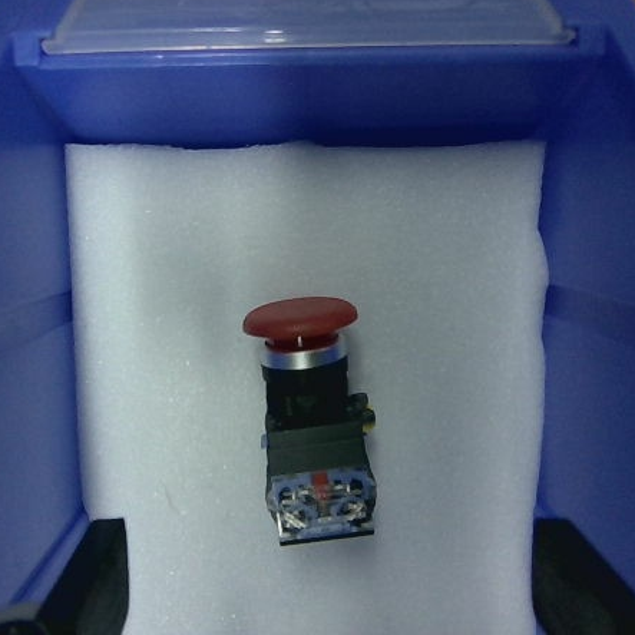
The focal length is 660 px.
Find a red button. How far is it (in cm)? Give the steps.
Location: (307, 323)
Opposite edges: (244, 331), (355, 317)
Apparent size = sqrt((355 - 244)^2 + (331 - 317)^2) = 112 px
Actual size ≈ 3.6 cm
Distance from the camera = focal length * actual size / apparent size = 660 * 3.6 / 112 = 21.2 cm
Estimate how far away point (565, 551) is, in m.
0.130
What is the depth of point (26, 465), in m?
0.206
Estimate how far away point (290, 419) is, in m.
0.218
